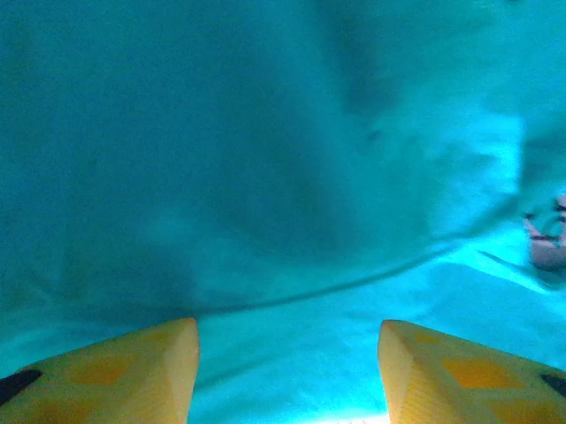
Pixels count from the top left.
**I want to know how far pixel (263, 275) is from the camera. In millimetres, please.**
104

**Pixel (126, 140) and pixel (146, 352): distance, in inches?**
2.0

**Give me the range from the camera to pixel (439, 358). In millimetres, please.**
69

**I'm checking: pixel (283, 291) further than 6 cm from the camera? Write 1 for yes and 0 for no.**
1

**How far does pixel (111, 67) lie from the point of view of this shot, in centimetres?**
8.0

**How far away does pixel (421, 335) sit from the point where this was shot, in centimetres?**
7.9

